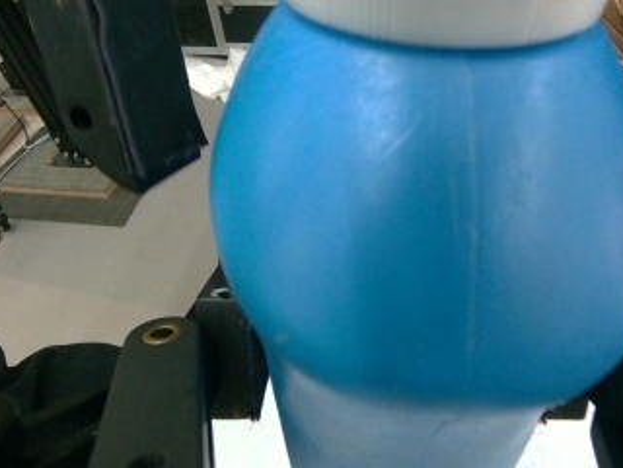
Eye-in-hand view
Measured from the camera, the point at (2, 172) is 1.55 m away.
Between the point at (205, 34) and the point at (294, 203), the one lying at greater depth is the point at (205, 34).
The distance of the point at (162, 342) from the point at (294, 203) is about 0.04 m.
Seen from the camera, of the point at (162, 342) and the point at (30, 385) the further one is the point at (30, 385).
